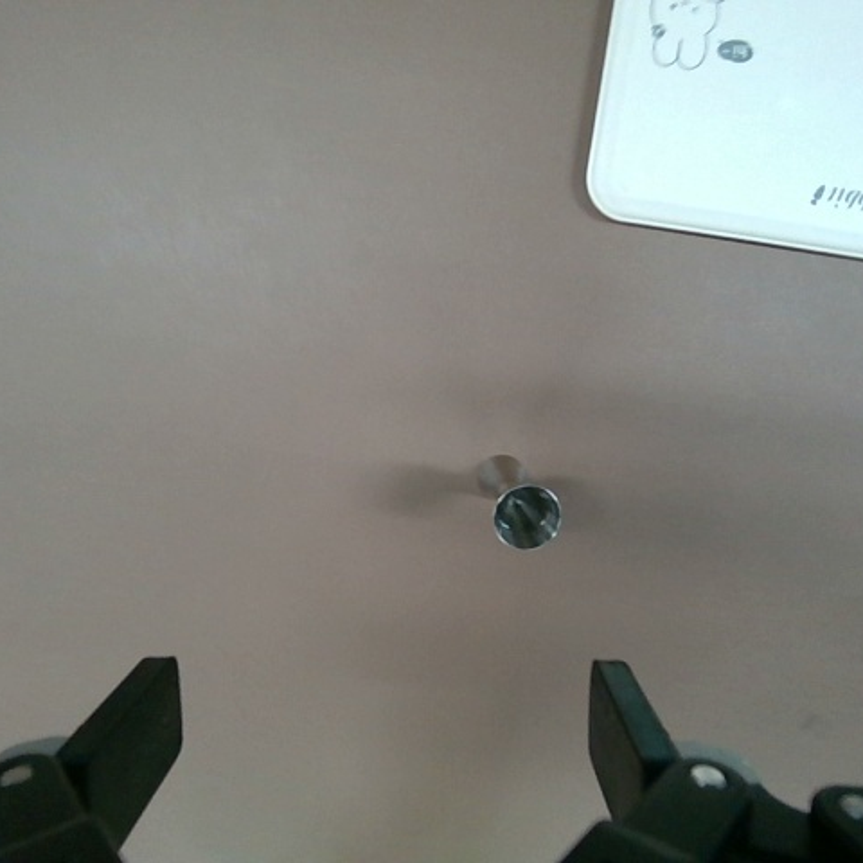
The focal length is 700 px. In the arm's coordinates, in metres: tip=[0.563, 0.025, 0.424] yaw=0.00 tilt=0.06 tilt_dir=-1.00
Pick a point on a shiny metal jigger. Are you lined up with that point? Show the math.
Shiny metal jigger: pixel (527, 511)
Where the gripper would land: (399, 442)
Error right in the picture ~ 0.090 m
Error up in the picture ~ -0.035 m
Picture right, in the arm's axes = (cos(yaw), sin(yaw)) = (cos(0.00), sin(0.00)) = (1.000, 0.000)
Picture up, in the arm's axes = (-sin(yaw), cos(yaw)) = (0.000, 1.000)
Move = error right * picture right + error up * picture up = 0.090 * (1.000, 0.000) + (-0.035) * (0.000, 1.000) = (0.090, -0.035) m
Target = tip + move = (0.563, 0.025) + (0.090, -0.035) = (0.653, -0.010) m
Length of the move = sqrt(0.090**2 + (-0.035)**2) = 0.097 m
Lined up (within 0.02 m)? 0.097 >= 0.02, so no
